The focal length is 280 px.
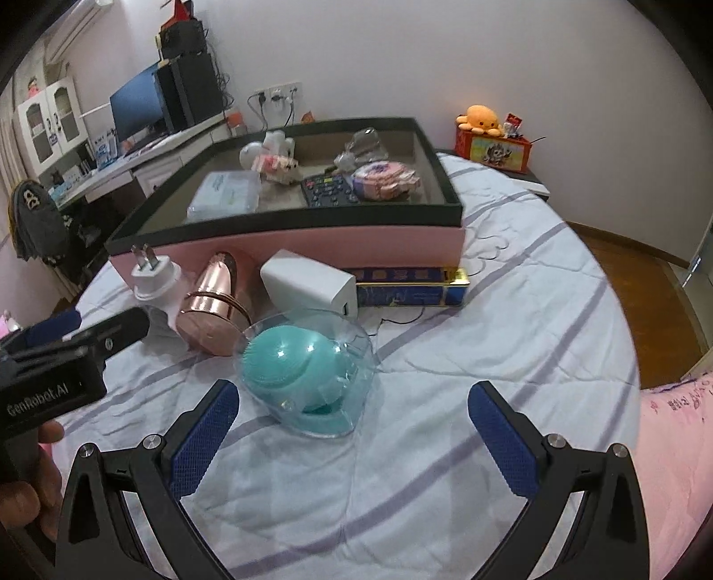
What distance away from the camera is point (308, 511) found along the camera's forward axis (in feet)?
0.310

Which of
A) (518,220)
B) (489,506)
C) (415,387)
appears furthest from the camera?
(518,220)

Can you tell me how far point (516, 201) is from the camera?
23.3 cm

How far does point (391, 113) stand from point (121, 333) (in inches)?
54.03

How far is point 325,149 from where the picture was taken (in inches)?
12.31

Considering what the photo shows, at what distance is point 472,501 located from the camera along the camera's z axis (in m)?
0.089

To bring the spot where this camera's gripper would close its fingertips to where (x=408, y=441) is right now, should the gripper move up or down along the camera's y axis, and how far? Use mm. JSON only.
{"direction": "down", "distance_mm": 25}

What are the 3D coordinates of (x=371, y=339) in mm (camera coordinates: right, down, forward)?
(11, 18, 151)

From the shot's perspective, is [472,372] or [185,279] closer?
[472,372]

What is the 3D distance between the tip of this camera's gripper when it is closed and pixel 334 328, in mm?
28

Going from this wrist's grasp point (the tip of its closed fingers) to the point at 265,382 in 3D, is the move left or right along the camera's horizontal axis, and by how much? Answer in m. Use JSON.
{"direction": "left", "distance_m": 0.040}

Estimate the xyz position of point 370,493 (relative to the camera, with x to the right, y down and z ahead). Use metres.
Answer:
(0.008, 0.081, 0.098)

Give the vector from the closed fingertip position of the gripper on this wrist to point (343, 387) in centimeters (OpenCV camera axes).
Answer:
(-0.5, 0.0, -1.0)

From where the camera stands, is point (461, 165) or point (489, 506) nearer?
point (489, 506)

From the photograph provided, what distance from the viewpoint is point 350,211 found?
0.456ft

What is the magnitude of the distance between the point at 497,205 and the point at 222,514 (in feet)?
1.026

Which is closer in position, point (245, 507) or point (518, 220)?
point (245, 507)

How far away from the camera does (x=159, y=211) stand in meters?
0.230

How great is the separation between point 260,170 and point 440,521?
308mm

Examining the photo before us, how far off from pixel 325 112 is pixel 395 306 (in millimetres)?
1333

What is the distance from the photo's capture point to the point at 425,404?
0.123 metres

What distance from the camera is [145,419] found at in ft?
0.406

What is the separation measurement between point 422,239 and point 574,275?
13.9 centimetres

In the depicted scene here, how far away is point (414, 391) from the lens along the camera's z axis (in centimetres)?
12.8

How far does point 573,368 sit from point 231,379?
0.200 meters

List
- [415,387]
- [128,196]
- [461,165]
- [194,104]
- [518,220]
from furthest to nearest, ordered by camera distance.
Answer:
1. [128,196]
2. [194,104]
3. [461,165]
4. [518,220]
5. [415,387]

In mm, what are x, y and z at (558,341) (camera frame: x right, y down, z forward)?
(126, 22, 133)
